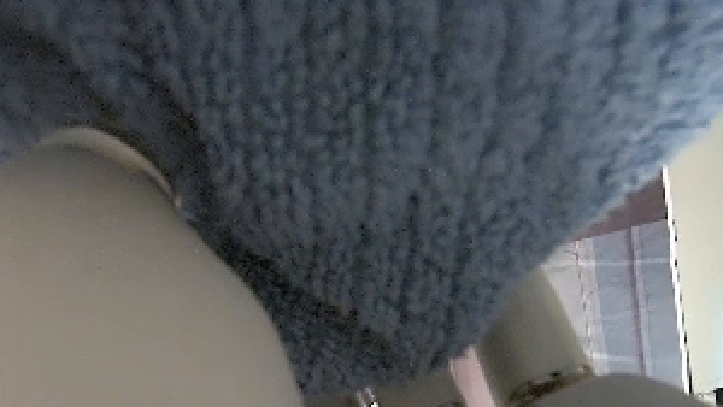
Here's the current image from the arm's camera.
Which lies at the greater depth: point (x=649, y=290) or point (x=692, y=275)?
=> point (x=692, y=275)
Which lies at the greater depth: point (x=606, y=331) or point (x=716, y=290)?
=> point (x=716, y=290)
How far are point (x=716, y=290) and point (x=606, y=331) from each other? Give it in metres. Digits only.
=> 1.4
